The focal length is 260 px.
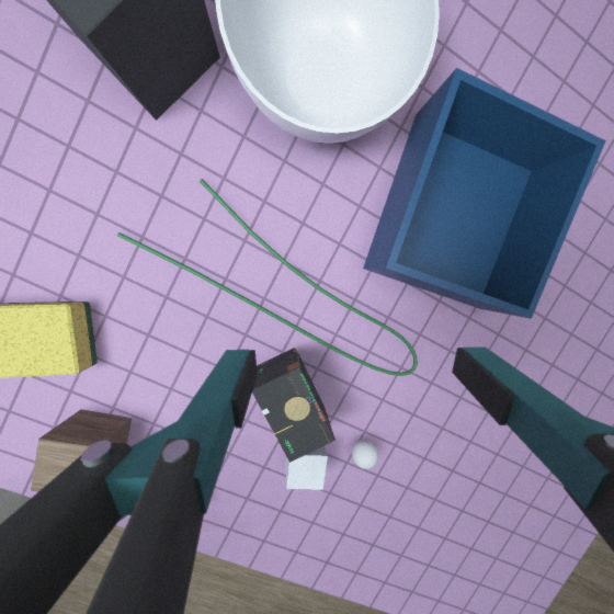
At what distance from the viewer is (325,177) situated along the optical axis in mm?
252

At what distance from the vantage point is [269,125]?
0.789 feet

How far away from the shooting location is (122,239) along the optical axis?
0.241m

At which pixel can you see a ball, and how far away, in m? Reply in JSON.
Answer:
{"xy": [364, 454], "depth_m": 0.270}

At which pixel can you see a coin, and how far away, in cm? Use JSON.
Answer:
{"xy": [297, 408], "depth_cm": 21.6}

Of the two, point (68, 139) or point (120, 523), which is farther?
point (120, 523)

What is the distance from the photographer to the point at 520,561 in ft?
1.129

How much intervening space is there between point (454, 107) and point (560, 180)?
0.118 m

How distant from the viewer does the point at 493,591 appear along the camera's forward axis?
346mm

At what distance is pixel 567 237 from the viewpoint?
0.287 m

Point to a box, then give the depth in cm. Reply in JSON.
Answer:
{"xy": [273, 399], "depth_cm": 21.5}

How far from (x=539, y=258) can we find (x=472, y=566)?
39.4cm

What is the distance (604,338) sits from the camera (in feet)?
1.017

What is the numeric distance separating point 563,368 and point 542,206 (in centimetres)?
19.9

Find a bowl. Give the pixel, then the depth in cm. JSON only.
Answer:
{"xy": [329, 59], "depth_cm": 23.4}

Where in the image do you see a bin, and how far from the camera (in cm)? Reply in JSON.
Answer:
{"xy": [482, 197], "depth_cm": 26.8}

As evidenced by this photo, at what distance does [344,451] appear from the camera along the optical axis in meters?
0.295

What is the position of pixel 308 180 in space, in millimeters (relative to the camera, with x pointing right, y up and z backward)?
(2, 122, -251)

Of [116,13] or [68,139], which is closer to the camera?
[116,13]

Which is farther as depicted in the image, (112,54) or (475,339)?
(475,339)

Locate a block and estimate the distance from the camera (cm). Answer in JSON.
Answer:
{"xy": [75, 442], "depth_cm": 21.7}

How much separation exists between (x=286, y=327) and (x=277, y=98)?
21.0 centimetres

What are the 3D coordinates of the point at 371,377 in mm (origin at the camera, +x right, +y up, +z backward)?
(71, -78, -286)
